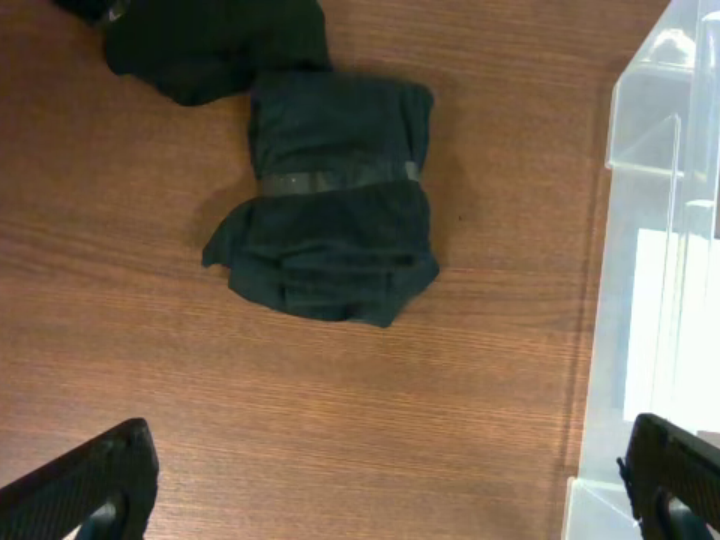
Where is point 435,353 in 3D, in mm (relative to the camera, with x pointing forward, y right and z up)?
(317, 50, -54)

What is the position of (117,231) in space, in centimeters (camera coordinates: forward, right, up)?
(34.2, -16.4, 2.6)

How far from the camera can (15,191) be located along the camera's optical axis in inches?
13.82

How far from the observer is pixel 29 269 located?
0.343 m

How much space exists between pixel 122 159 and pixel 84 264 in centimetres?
7.6

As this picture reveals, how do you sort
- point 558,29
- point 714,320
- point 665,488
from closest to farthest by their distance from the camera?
point 665,488, point 714,320, point 558,29

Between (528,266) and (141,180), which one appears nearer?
(528,266)

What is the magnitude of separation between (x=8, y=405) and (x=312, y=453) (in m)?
0.202

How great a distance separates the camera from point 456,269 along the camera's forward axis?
1.057ft

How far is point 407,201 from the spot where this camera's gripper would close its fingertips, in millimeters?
207

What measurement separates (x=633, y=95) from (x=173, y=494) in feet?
1.278

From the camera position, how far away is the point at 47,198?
34.9 centimetres

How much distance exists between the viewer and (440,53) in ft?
1.123

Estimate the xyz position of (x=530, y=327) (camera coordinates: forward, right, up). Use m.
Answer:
(0.314, 0.113, -0.038)

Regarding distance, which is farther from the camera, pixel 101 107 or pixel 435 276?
pixel 101 107

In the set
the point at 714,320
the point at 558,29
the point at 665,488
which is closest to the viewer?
the point at 665,488

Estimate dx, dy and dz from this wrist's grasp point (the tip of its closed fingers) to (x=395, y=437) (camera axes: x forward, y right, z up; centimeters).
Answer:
(21.7, 1.7, -7.4)

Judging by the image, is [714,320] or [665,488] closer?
[665,488]

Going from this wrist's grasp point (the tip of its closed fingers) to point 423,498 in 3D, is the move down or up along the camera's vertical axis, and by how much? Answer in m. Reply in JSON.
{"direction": "down", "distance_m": 0.112}

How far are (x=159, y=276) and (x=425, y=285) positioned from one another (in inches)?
6.99

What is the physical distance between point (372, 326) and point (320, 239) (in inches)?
2.85

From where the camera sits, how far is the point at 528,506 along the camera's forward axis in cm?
30.1

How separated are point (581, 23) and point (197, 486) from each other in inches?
16.22

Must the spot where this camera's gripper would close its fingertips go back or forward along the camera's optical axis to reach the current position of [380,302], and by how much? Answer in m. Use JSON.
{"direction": "forward", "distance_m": 0.205}

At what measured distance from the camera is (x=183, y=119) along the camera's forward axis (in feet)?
1.146

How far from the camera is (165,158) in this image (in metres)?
0.346

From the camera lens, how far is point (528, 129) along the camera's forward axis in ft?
1.084
